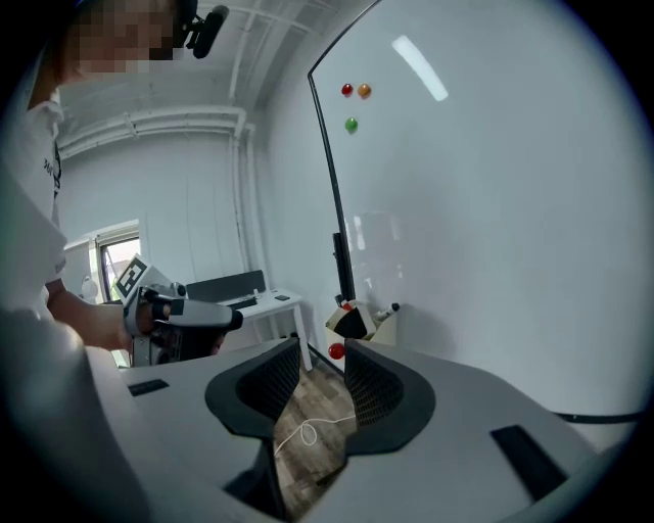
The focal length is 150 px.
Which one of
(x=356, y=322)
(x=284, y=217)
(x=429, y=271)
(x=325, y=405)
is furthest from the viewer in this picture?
(x=284, y=217)

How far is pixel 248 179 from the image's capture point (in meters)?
1.549

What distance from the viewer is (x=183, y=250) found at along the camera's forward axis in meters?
1.227

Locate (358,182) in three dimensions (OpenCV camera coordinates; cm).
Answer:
(6.5, -16.6, 29.1)

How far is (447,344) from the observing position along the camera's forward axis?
19.5cm

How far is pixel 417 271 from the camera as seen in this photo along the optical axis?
0.745 ft

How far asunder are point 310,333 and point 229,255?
46.55 inches

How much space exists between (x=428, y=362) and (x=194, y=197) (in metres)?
2.024

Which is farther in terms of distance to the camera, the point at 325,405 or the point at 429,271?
the point at 325,405

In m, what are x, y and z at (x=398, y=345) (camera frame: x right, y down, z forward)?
(0.146, 0.169, 0.277)

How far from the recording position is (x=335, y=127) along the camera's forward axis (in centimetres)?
29.9

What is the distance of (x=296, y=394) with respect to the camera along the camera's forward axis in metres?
1.041

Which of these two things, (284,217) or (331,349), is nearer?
(331,349)

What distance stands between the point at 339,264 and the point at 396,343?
0.220 m

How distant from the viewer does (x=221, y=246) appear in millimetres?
1437

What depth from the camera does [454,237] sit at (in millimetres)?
172

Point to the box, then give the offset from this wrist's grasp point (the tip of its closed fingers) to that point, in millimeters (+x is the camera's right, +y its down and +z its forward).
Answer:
[360,322], offset (63, 46, 138)

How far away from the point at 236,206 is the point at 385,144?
5.628ft
